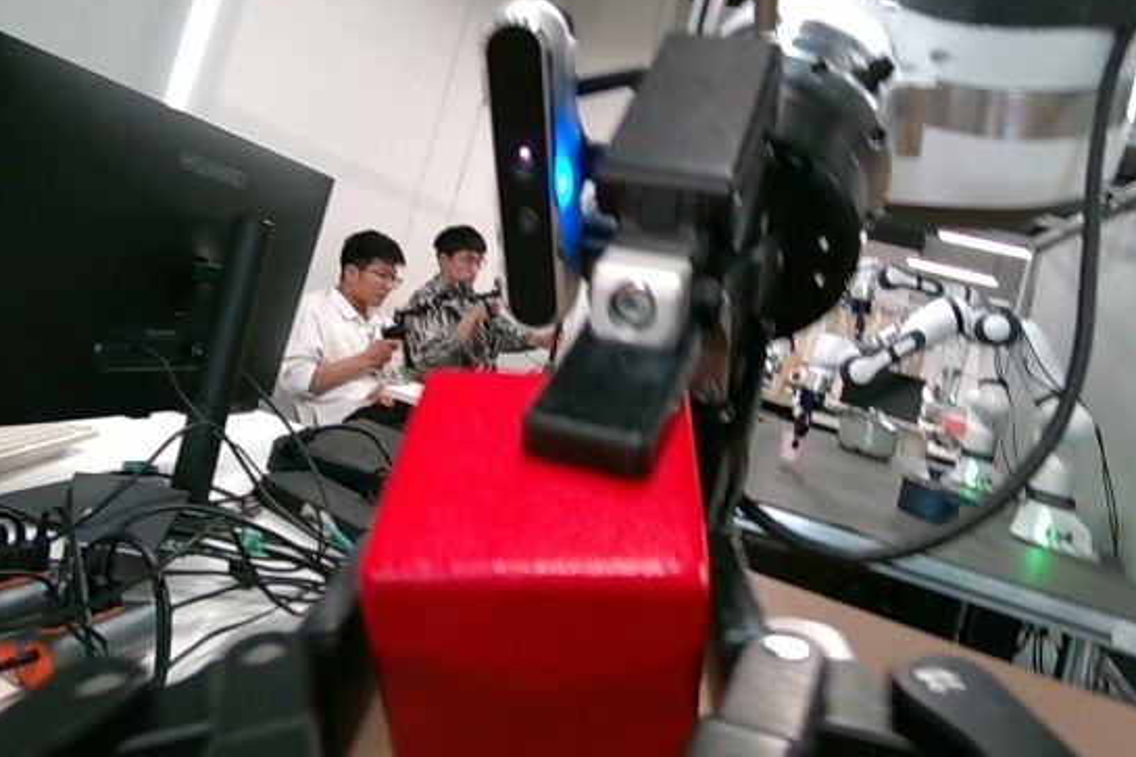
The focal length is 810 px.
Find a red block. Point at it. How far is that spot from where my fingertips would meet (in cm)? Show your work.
Where the fingertips would meet: at (547, 571), depth ≈ 16.4 cm
Red block: at (534, 589), depth ≈ 11.3 cm
Ahead = object depth - fingertip depth = 11.3 - 16.4 = -5.1 cm
Right of the fingertips ≈ 0.1 cm
Down from the fingertips ≈ -1.7 cm
Total distance = √(ahead² + right² + down²) = √((-5.1)² + 0.1² + (-1.7)²) = 5.4 cm
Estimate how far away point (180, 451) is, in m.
0.829
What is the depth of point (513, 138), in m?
0.194
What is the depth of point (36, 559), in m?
0.612
